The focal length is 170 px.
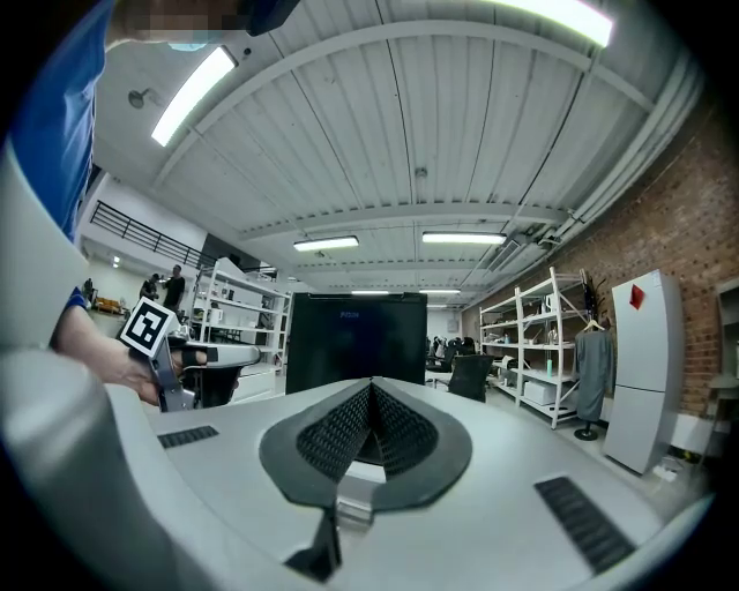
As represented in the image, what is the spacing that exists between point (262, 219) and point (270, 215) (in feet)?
0.86

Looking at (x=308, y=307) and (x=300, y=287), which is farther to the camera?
(x=300, y=287)

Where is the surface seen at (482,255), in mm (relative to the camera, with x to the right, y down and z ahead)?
(2360, -843, 3393)

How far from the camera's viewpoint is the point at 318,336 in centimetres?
49.2

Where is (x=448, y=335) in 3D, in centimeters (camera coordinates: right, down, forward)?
(238.3, 130.4, 521.2)

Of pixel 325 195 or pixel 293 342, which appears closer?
pixel 293 342

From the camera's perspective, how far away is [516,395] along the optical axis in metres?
2.25

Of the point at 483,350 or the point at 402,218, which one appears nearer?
the point at 402,218

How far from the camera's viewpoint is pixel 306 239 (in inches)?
129.90

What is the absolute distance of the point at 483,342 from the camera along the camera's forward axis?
4.36m

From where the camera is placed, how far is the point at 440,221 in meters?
2.51

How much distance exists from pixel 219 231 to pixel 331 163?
2692 millimetres

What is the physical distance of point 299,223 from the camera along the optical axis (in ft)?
8.76

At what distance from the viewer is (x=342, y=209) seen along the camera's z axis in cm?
244.2

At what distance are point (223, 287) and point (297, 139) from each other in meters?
2.55

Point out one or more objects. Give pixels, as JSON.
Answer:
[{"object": "white fridge", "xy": [641, 371]}]

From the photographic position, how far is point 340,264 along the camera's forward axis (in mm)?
4311

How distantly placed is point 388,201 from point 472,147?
123.5 centimetres
